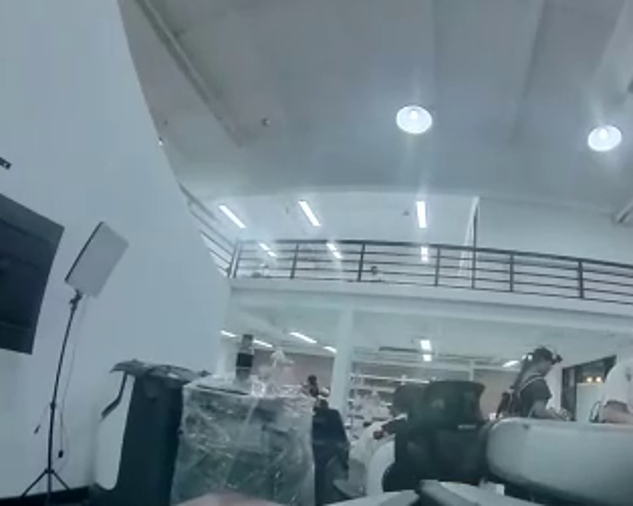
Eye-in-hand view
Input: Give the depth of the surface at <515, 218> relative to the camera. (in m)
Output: about 4.903 meters
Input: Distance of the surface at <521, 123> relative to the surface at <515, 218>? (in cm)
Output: about 168.7 centimeters
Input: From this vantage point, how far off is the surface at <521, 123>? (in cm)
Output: about 422.8 centimeters
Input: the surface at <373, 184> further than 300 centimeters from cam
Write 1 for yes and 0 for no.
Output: 1
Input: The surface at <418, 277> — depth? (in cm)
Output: about 484.0 centimeters
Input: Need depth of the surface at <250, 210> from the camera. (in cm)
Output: about 823.2 centimeters
